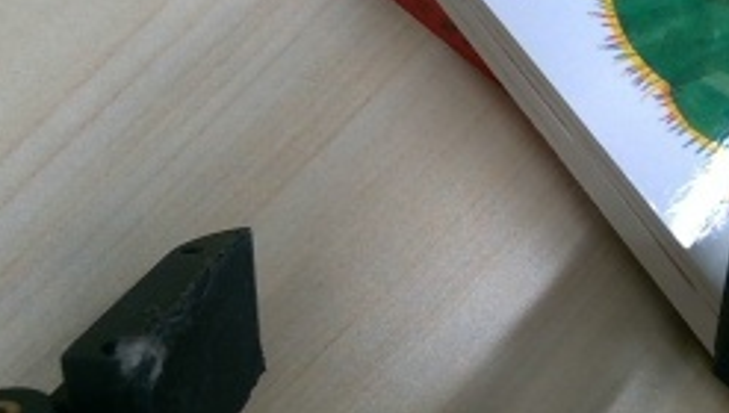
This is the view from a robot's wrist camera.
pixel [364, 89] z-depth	12 cm
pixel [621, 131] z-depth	11 cm
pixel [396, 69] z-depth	12 cm
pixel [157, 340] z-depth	7 cm
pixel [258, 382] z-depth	11 cm
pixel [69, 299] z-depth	11 cm
